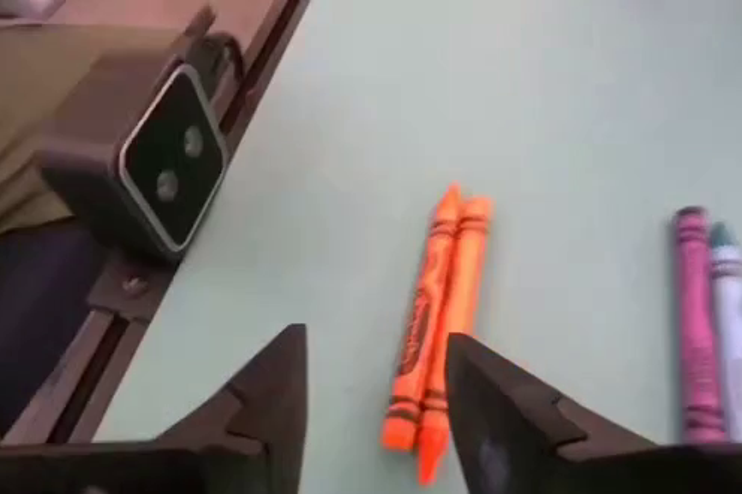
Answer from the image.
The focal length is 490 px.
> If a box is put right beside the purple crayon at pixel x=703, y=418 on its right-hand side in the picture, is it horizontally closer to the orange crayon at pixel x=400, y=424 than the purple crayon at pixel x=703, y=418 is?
no
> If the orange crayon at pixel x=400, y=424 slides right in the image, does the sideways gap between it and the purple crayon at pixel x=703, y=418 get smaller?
yes
